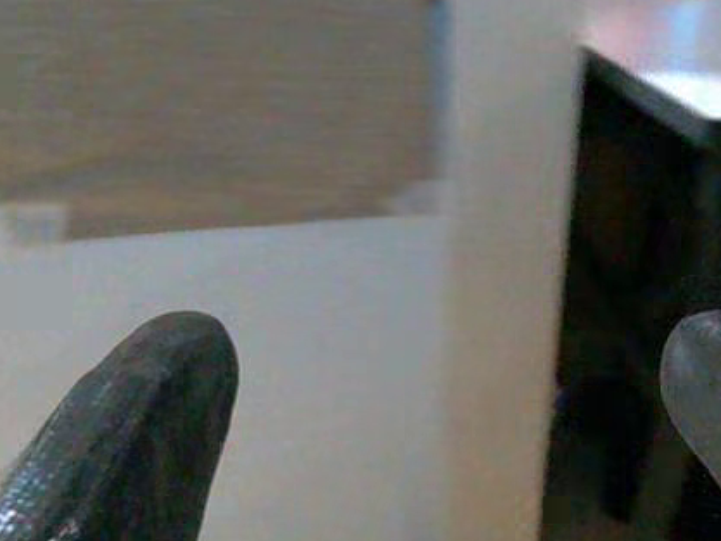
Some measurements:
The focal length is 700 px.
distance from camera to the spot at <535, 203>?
~50.2 cm

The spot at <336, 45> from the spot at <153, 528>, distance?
~40.2 cm

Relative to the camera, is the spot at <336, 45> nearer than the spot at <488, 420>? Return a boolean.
True

